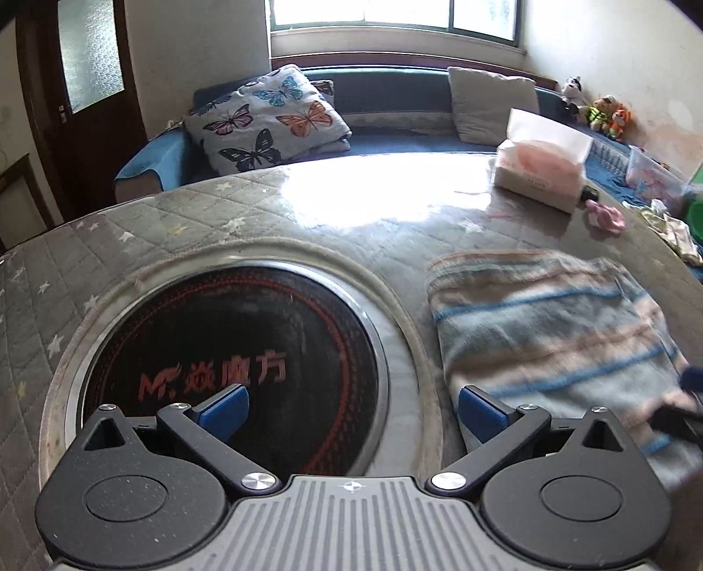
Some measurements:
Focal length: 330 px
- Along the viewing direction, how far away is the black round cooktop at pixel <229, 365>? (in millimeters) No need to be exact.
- 209 mm.
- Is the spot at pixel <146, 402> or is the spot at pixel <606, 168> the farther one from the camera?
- The spot at pixel <606, 168>.
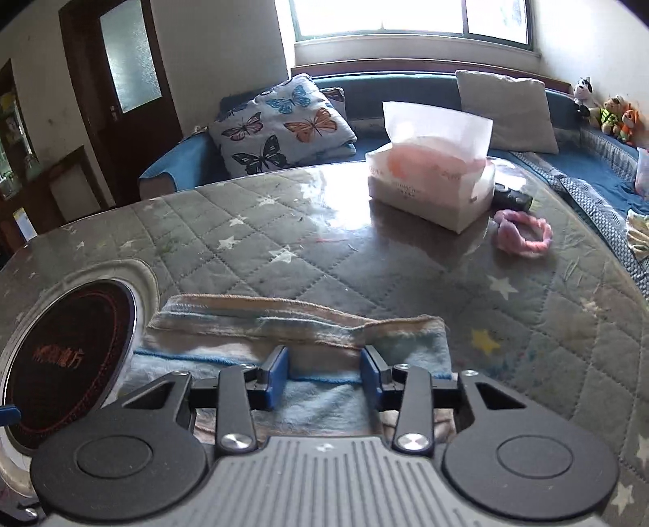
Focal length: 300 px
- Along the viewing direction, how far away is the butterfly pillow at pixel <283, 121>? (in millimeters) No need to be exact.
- 1251 mm.
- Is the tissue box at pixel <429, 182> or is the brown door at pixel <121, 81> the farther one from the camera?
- The brown door.
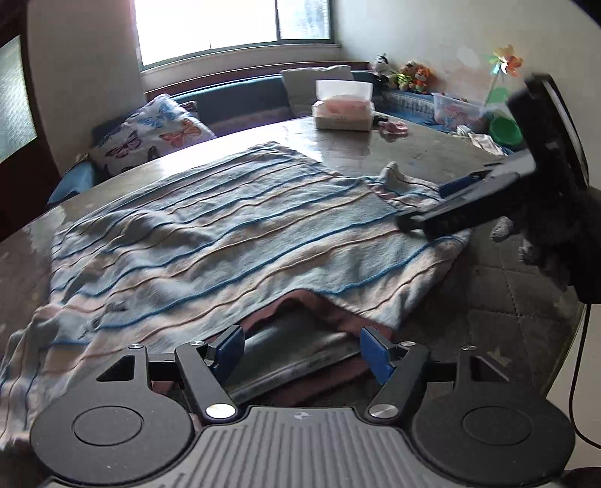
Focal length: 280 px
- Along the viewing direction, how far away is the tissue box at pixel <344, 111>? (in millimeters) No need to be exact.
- 514 mm.
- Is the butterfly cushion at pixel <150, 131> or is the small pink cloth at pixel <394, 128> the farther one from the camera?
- The butterfly cushion.
